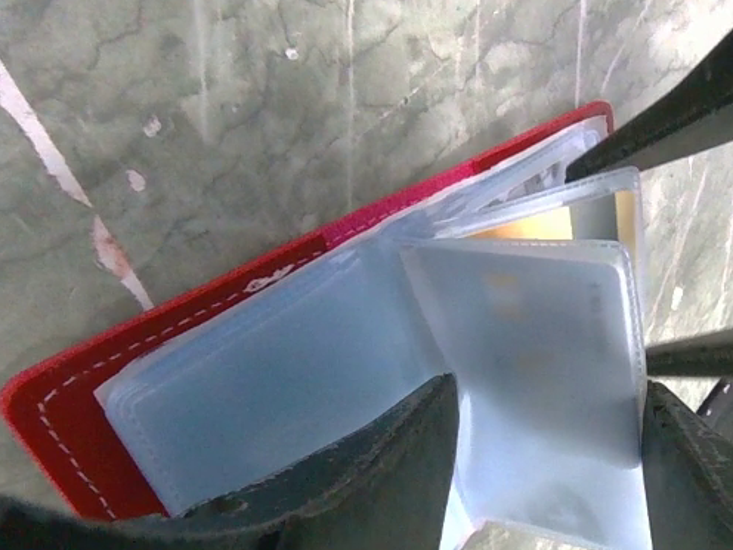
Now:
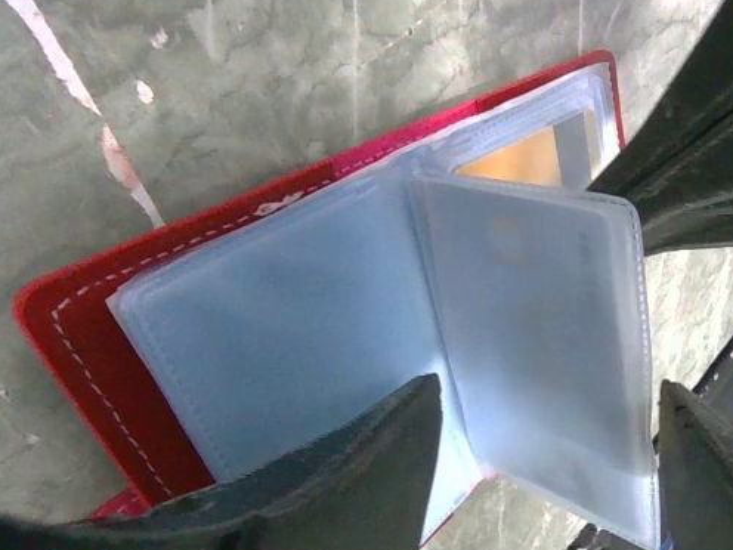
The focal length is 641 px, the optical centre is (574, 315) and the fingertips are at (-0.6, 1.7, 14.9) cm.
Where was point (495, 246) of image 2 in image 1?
[491, 304]
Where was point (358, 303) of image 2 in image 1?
[348, 374]
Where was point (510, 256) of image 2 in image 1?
[506, 313]
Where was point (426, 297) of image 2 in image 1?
[423, 363]
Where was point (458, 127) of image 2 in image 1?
[453, 190]
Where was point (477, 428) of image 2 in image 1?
[471, 484]
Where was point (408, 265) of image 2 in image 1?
[403, 333]
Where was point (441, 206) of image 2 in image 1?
[434, 270]
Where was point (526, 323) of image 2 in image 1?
[524, 374]
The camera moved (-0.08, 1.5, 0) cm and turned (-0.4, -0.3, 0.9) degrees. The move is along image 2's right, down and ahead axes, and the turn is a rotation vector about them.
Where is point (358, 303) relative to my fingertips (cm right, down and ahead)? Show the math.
Same point in image 1: (348, 374)
Lens distortion: small
Without the rotation = (348, 374) rotated by (0.4, 0.3, -0.9) degrees = (353, 373)
Shift in y = 373 − 303 = 70 px
Pixels from centre = 373 − 315 = 58 px
Depth = (focal length × move down − pixels from centre × move ahead) / shift = (641 × 1.5 − 58 × 0) / 70 = (961.5 − 0) / 70 = 961.5 / 70 = 13.7 cm
Right of the camera = (x − centre x) × depth / focal length = (358 − 574) × 13.7 / 641 = -4.6 cm
Down from the camera = (y − centre y) × depth / focal length = (303 − 315) × 13.7 / 641 = -0.3 cm
From the fingertips = (right, down, depth) − fingertips = (-4.6, -0.3, 13.7) − (-0.6, 1.7, 14.9) = (-4.0, -2.0, -1.2) cm
Would the fingertips close on that exact spot? no
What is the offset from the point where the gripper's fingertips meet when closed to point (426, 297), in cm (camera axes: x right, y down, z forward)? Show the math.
Same point in image 1: (423, 363)
Lens distortion: small
Without the rotation = (423, 363) rotated by (0.4, 0.3, -0.9) degrees = (427, 361)
Shift in y = 361 − 297 = 64 px
Pixels from centre = 361 − 315 = 46 px
Depth = (focal length × move down − pixels from centre × move ahead) / shift = (641 × 1.5 − 46 × 0) / 64 = (961.5 − 0) / 64 = 961.5 / 64 = 15.0 cm
Right of the camera = (x − centre x) × depth / focal length = (426 − 574) × 15.0 / 641 = -3.5 cm
Down from the camera = (y − centre y) × depth / focal length = (297 − 315) × 15.0 / 641 = -0.4 cm
From the fingertips = (right, down, depth) − fingertips = (-3.5, -0.4, 15.0) − (-0.6, 1.7, 14.9) = (-2.9, -2.1, 0.1) cm
Would the fingertips close on that exact spot? no
